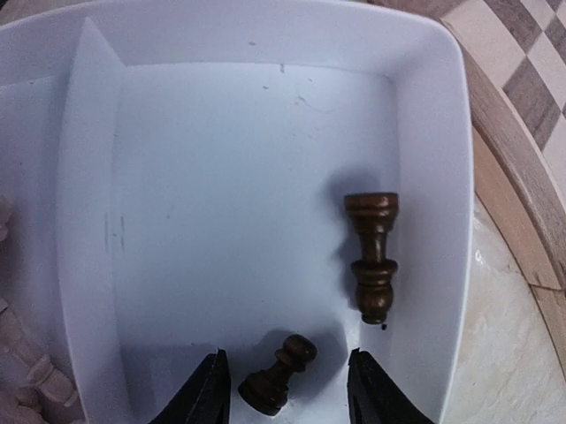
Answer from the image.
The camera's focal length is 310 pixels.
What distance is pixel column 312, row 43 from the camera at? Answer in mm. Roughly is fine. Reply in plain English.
Pixel column 312, row 43 sits 86 mm from the camera.
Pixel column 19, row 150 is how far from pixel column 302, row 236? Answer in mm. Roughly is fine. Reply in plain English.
The distance from pixel column 302, row 236 to pixel column 19, row 150 is 110 mm.
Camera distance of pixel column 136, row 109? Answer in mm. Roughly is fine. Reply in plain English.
Pixel column 136, row 109 sits 93 mm from the camera.
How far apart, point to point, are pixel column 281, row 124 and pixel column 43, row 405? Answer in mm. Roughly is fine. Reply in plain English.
Pixel column 281, row 124 and pixel column 43, row 405 sit about 146 mm from each other.
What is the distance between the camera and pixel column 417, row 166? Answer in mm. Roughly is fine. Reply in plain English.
Seen from the camera, pixel column 417, row 166 lies at a depth of 94 mm.
